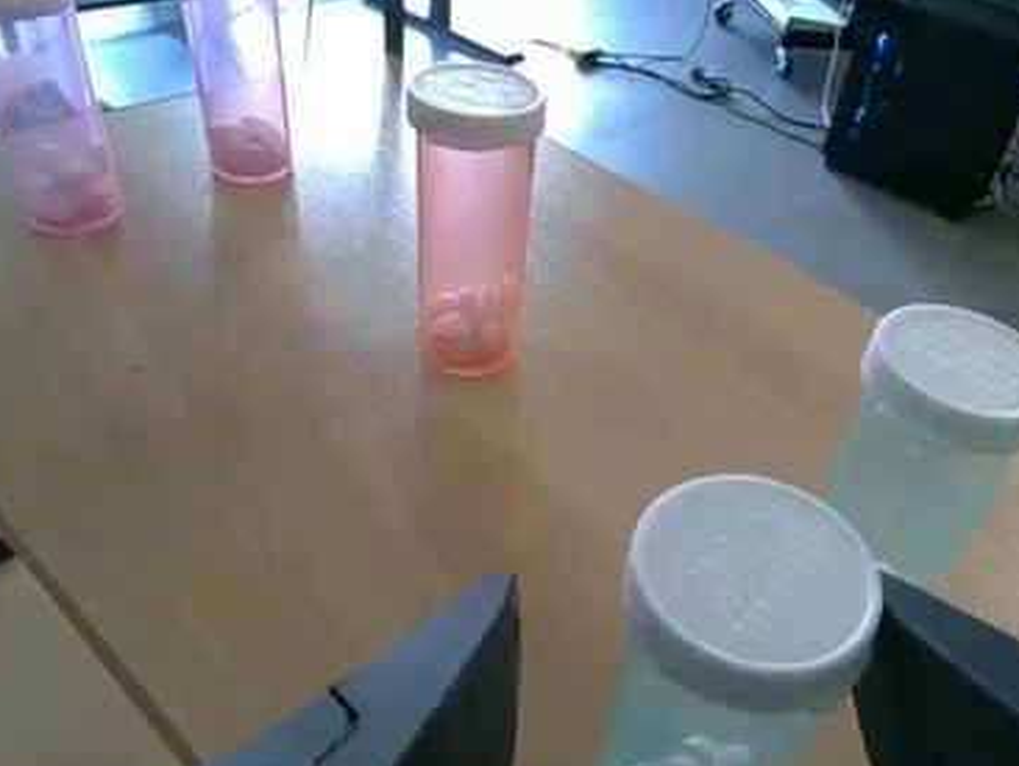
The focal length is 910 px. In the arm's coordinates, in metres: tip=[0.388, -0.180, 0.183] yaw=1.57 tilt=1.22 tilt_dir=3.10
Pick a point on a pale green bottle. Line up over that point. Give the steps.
Pale green bottle: at (728, 681)
Where the gripper would land: (696, 605)
Offset right in the image ≈ -0.001 m
Offset up in the image ≈ -0.022 m
Image right, in the arm's axes = (cos(yaw), sin(yaw)) = (cos(1.57), sin(1.57)) = (0.001, 1.000)
Image up, in the arm's axes = (-sin(yaw), cos(yaw)) = (-1.000, 0.001)
Move = offset right × image right + offset up × image up = -0.001 × (0.001, 1.000) + (-0.022) × (-1.000, 0.001) = (0.022, -0.001) m
New position = tip + move = (0.388, -0.180) + (0.022, -0.001) = (0.410, -0.181) m
Length of the move = √(0.022² + (-0.001)²) = 0.022 m
Already lined up (within 0.02 m)? 0.022 ≥ 0.02, so no
